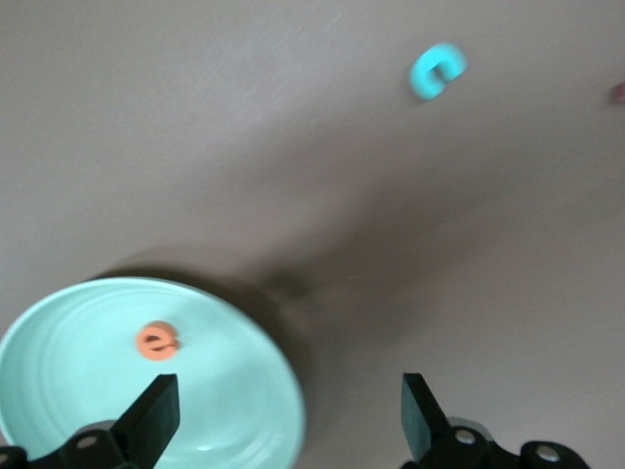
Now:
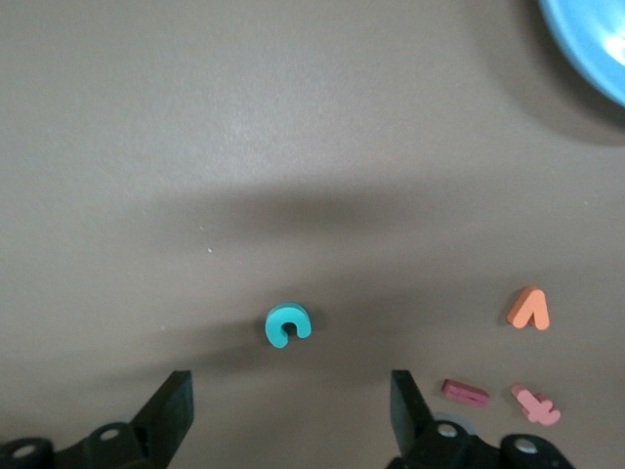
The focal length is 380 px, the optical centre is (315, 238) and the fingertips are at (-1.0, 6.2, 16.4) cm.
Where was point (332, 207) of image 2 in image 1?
out of view
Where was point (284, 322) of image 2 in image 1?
[430, 68]
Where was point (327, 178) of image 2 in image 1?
out of view
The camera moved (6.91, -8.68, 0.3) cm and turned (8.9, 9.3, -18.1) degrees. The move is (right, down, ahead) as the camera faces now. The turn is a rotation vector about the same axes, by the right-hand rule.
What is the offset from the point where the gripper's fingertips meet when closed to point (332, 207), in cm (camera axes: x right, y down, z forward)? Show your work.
Same point in image 1: out of view, so can't triangulate
Estimated depth: about 20.6 cm
Right of the camera = (x - centre x) * depth / focal length = (332 - 315) * 20.6 / 380 = 0.9 cm
Down from the camera = (y - centre y) * depth / focal length = (207 - 238) * 20.6 / 380 = -1.7 cm
Offset = (right, down, depth) - fingertips = (0.9, -1.7, 20.6) - (-1.0, 6.2, 16.4) = (1.9, -7.9, 4.2) cm
Between the fingers? no
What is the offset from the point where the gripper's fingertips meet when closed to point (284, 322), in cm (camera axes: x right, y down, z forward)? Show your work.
Same point in image 1: (430, 68)
Lens distortion: small
With the camera's turn undone = (430, 68) rotated by (-8.9, -9.3, 18.1) degrees = (396, 170)
Disparity in y = 170 - 322 = -152 px
Pixels from centre = 170 - 238 = -68 px
Depth = (focal length * move down - pixels from centre * move ahead) / disparity = (380 * (-8.68) - (-68) * 0.3) / (-152) = (-3298.4 - (-20.4)) / (-152) = -3278 / (-152) = 21.6 cm
Right of the camera = (x - centre x) * depth / focal length = (284 - 315) * 21.6 / 380 = -1.8 cm
Down from the camera = (y - centre y) * depth / focal length = (322 - 238) * 21.6 / 380 = 4.8 cm
Offset = (right, down, depth) - fingertips = (-1.8, 4.8, 21.6) - (-1.0, 6.2, 16.4) = (-0.8, -1.4, 5.2) cm
Between the fingers? no
